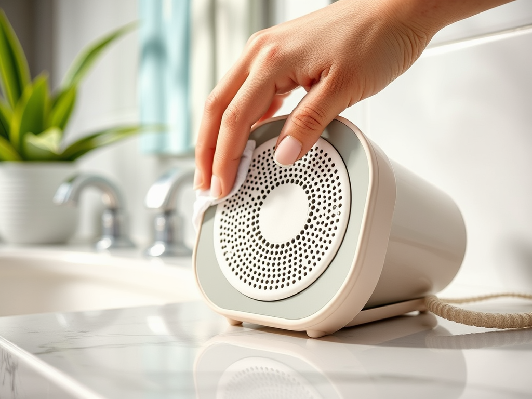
**Could you tell me the width of the small speaker at <327, 238>?**
Probably around 12.9cm.

**So how far away from us is the small speaker at <327, 238> in this picture?**
About 48.4cm from the camera.

**Planning a pinch grasp on the beige speaker housing at <375, 259>: how wide is it?**
Best guess: 13.5cm.

**Range to the chrome faucet at <168, 214>?**
Around 91.6cm.

**Say the depth of the beige speaker housing at <375, 259>.**
The depth is 47.2cm.

